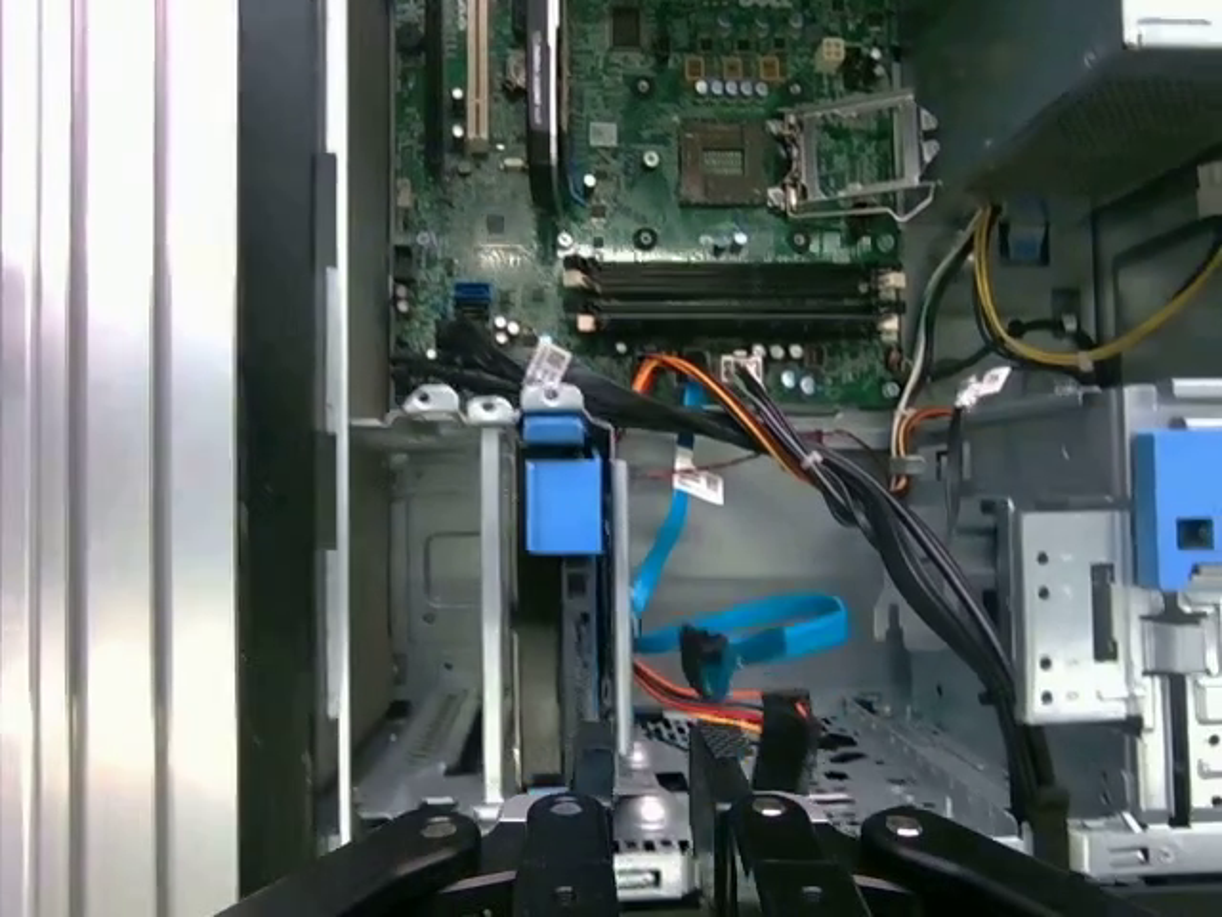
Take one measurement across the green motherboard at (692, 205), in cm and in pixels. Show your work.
Real size ~ 23.2 cm
Edges: (394, 205), (884, 205)
Size in pixels = 884 - 394 = 490 px
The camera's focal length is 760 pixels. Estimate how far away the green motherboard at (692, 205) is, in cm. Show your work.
Distance from the camera = focal length * real size / size in pixels = 760 * 23.2 / 490 = 36.0 cm
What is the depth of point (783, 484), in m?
0.38
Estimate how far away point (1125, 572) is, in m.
0.22
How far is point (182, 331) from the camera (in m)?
0.37
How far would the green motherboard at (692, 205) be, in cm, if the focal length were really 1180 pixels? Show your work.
Distance from the camera = focal length * real size / size in pixels = 1180 * 23.2 / 490 = 55.9 cm
